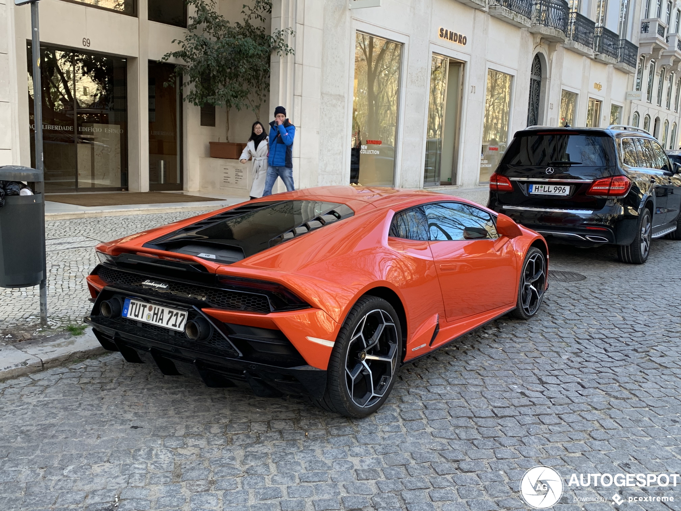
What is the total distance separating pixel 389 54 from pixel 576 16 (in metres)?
14.0

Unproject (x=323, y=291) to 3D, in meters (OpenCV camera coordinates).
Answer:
(-0.09, 0.19, 3.16)

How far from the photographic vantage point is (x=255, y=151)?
1162 centimetres

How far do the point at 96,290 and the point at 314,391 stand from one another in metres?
1.63

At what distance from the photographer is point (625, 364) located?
181 inches

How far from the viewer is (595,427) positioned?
352 centimetres

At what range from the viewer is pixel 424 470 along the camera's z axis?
3016mm

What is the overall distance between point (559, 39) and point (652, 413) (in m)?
23.4

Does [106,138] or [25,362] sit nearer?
[25,362]

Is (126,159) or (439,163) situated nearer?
(126,159)

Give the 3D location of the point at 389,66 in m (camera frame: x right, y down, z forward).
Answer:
(1.32, -5.09, 16.39)

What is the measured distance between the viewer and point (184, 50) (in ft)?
45.3

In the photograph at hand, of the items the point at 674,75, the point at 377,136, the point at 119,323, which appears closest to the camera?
the point at 119,323

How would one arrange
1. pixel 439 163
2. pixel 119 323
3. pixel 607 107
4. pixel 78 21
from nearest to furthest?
pixel 119 323 → pixel 78 21 → pixel 439 163 → pixel 607 107

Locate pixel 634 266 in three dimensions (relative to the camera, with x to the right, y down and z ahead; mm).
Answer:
(4121, 158, 8531)

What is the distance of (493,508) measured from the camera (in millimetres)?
2713

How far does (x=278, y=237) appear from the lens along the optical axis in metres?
3.62

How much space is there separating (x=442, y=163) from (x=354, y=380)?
56.2ft

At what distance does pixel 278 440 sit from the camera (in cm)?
328

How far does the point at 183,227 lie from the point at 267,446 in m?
1.71

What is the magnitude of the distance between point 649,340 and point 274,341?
12.1 ft

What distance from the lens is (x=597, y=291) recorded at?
6922mm
